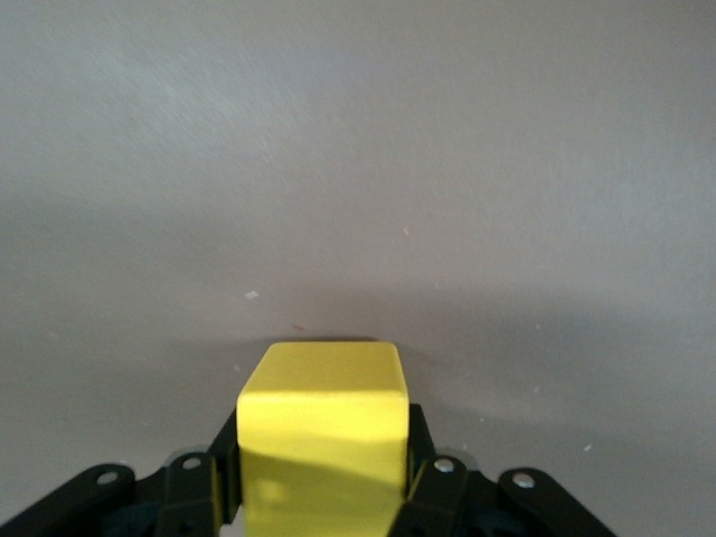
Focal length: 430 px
Depth reading at the yellow block at (x=322, y=430) (centimeters)? Number only.

12.6

How far is the point at (x=158, y=397) from where the picture was taken (centimeters)? Number only.

18.1

What's the depth of the point at (x=388, y=39) in this frame (centimeters)? Number only.

16.1

Estimate the distance between the camera and the point at (x=137, y=95). Answer in centimeters. Number only.

16.4

Depth reading at the point at (x=426, y=501) (centimeters)? Number only.

9.7

